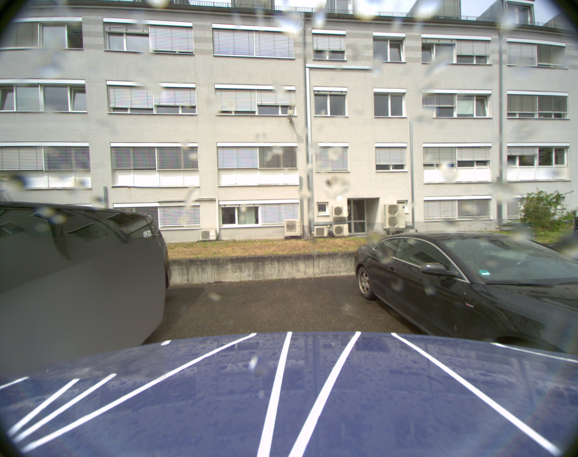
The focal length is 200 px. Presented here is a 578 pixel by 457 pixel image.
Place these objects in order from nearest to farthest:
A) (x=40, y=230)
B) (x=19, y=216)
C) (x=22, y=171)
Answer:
(x=40, y=230)
(x=19, y=216)
(x=22, y=171)

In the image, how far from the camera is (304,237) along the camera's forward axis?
36.5 ft

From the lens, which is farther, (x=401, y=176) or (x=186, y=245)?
(x=401, y=176)

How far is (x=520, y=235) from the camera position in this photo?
822cm

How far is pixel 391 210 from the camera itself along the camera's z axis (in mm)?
10878

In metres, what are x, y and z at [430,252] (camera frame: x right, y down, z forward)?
(1.86, 0.29, 2.69)

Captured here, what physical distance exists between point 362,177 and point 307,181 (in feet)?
10.1

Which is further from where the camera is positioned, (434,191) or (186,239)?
(434,191)

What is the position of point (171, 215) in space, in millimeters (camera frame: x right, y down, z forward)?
(-6169, -785, 10542)

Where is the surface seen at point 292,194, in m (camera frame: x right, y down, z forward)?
(0.14, -1.96, 10.98)

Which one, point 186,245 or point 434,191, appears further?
point 434,191

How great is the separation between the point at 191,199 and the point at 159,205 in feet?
5.34

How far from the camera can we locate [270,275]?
5506 mm

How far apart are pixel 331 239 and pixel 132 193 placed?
34.1ft

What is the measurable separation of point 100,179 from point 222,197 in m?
6.00

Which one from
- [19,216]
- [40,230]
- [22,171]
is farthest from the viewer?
[22,171]

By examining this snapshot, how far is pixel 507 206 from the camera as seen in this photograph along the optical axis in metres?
12.2

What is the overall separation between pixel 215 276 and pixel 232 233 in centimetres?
557

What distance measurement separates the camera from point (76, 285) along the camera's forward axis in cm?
232

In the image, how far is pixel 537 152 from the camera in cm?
1430

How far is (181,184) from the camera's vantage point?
10619 millimetres

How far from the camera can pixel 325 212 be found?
1136 centimetres

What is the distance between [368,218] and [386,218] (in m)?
1.91
